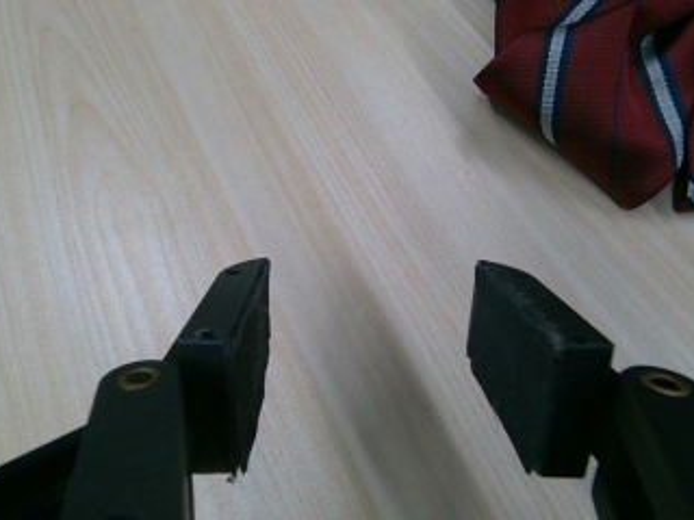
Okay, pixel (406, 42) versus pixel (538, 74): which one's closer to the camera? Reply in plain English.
Between pixel (406, 42) and pixel (538, 74), the lens is nearest to pixel (538, 74).
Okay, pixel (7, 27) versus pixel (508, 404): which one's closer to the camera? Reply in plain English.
Between pixel (7, 27) and pixel (508, 404), the lens is nearest to pixel (508, 404).
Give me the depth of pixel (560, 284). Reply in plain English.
The distance between the camera and pixel (560, 284) comes out to 14.7 cm.
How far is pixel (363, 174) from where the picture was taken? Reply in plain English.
From the viewpoint of this photo, pixel (363, 174) is 16.2 cm away.
